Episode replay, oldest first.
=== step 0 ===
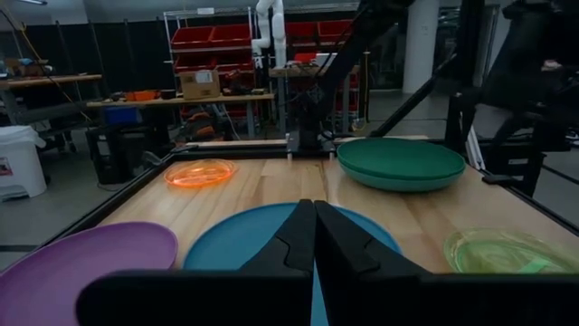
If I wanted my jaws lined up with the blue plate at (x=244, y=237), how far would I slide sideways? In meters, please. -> 0.077 left
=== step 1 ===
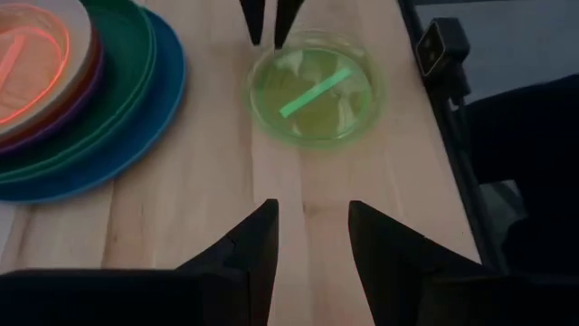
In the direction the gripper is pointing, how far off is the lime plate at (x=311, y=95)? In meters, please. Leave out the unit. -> 0.243
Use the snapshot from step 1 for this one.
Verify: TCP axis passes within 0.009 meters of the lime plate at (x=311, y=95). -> no
